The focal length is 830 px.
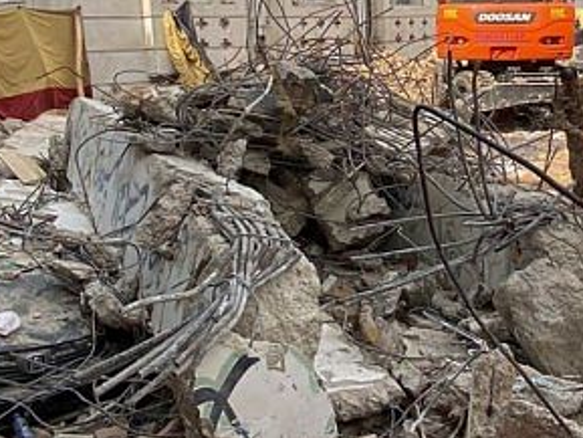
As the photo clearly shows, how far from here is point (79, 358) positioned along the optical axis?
421 centimetres

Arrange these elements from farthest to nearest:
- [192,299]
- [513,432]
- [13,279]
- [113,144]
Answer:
1. [113,144]
2. [13,279]
3. [192,299]
4. [513,432]

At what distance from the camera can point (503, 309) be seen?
13.8ft

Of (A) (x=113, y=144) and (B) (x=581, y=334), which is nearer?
(B) (x=581, y=334)

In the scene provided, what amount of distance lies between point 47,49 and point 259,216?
11.1 metres

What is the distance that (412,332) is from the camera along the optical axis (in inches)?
168

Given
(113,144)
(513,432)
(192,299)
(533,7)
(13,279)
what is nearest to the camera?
(513,432)

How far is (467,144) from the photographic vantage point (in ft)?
18.7

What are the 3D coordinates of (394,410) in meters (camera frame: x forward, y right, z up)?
(3.36, 0.42, -0.76)

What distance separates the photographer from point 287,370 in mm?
3081

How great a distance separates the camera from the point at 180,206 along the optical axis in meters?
4.20

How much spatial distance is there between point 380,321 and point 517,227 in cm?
103

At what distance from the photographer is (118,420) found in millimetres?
3553

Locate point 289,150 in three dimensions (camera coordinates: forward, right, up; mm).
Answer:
(5184, -2, 425)

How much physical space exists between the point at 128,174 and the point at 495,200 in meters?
2.32

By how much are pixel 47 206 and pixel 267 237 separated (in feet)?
11.8

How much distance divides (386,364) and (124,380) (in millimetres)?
1093

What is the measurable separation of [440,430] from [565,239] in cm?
175

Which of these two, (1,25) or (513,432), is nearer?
(513,432)

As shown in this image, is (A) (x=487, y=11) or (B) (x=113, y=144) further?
(A) (x=487, y=11)

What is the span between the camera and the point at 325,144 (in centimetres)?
527

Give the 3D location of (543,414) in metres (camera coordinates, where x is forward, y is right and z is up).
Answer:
(2.93, 0.90, -0.70)

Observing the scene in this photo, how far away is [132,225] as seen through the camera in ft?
16.6
